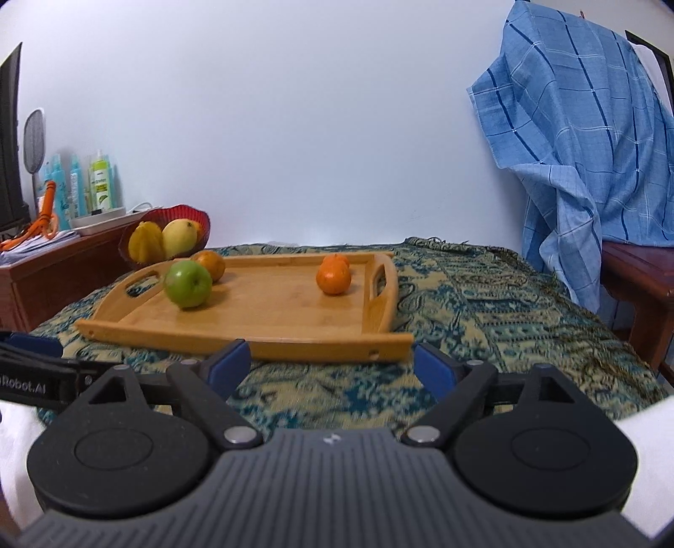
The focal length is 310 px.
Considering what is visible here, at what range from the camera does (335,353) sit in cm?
24.8

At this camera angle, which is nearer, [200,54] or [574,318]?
[574,318]

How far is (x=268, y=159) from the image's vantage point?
2.455 feet

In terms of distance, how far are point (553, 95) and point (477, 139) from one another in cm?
23.5

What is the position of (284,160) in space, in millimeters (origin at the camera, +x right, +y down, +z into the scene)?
(-123, -269, 744)

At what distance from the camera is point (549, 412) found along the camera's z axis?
0.055 metres

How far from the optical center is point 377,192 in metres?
0.738

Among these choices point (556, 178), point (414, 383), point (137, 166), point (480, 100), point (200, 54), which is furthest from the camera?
point (137, 166)

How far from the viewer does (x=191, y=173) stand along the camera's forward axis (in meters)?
0.784

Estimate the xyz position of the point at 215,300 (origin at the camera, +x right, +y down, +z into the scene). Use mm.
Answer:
(-151, 40, 380)

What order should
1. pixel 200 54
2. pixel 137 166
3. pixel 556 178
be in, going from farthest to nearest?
1. pixel 137 166
2. pixel 200 54
3. pixel 556 178

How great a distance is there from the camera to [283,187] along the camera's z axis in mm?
764

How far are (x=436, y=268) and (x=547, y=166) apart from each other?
321mm

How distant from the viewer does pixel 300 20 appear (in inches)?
24.49

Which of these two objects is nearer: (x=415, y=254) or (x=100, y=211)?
(x=415, y=254)

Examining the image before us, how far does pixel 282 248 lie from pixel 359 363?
381 millimetres

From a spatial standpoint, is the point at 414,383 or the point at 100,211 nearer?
the point at 414,383

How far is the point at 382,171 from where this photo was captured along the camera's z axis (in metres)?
0.721

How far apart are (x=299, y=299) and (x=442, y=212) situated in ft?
1.653

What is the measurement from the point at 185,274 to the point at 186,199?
1.869ft

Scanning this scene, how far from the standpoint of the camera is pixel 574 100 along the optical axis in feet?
1.558

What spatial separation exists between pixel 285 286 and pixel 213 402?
347 millimetres

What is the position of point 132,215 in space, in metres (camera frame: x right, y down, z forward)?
(-0.516, -0.138, 0.678)
